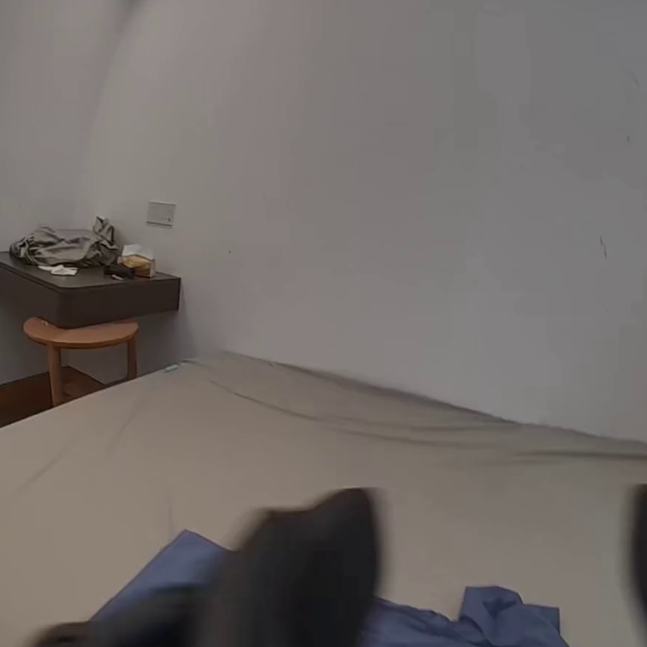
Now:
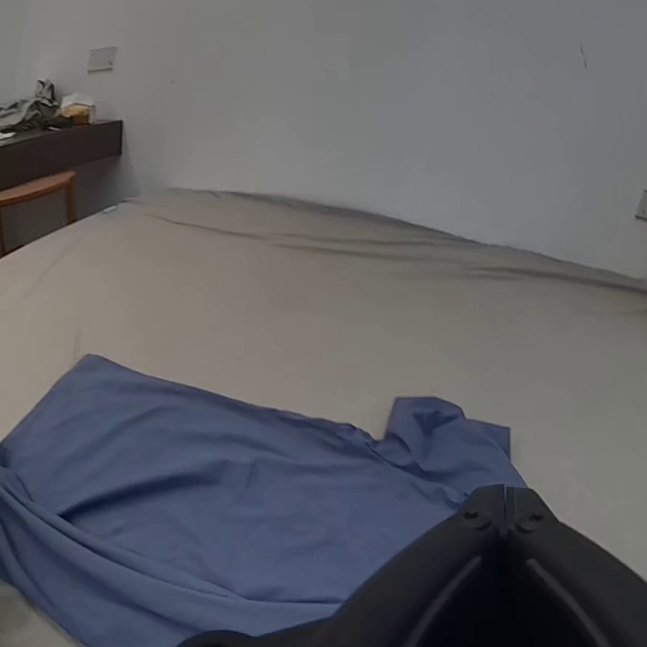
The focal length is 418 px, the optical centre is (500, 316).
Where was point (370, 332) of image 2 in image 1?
[434, 524]
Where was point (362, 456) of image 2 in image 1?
[443, 636]
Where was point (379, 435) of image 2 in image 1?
[454, 618]
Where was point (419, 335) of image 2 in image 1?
[475, 525]
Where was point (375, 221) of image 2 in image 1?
[422, 404]
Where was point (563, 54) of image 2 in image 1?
[586, 248]
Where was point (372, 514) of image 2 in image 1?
out of view
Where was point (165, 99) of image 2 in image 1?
[222, 267]
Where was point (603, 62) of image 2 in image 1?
[622, 251]
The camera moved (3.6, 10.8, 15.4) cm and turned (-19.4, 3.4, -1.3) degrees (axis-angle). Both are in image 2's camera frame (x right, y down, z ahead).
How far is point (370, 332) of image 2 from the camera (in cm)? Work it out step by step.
In image 1: (434, 524)
Lens distortion: too large to triangulate
Estimated depth ≈ 69.8 cm
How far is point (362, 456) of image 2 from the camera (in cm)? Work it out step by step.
In image 1: (443, 636)
Lens distortion: too large to triangulate
Estimated depth ≈ 44.9 cm
